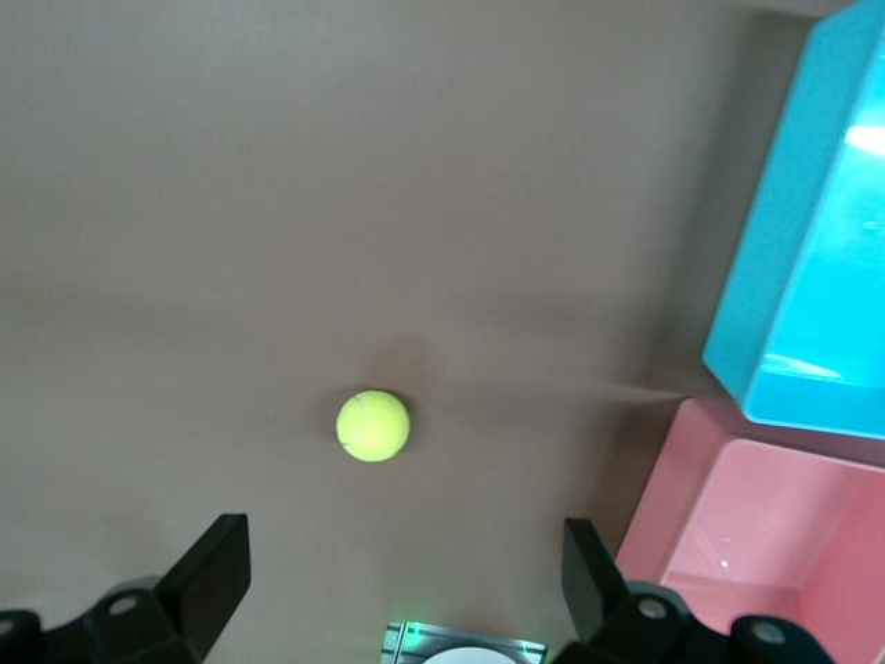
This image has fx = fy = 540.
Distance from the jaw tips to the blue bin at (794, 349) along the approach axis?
~302 mm.

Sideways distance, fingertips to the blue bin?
Right: 319 mm.

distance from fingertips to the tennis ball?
~269 mm.

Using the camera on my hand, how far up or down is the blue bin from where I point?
Up: 11 mm.

